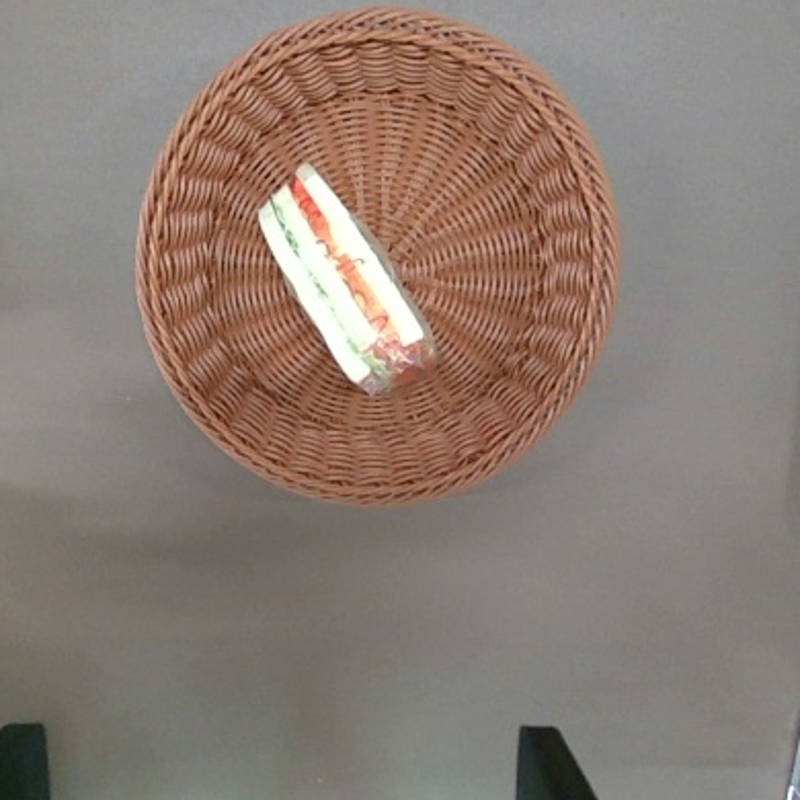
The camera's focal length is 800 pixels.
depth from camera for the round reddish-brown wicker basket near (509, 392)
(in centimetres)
Around 54 cm.
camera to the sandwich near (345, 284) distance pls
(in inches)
Somewhere near 18 in.
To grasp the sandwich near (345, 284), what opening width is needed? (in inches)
Around 2 in across.
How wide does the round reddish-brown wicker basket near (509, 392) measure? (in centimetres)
Around 29 cm across.
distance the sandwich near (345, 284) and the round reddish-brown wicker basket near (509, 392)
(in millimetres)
It's about 152 mm.
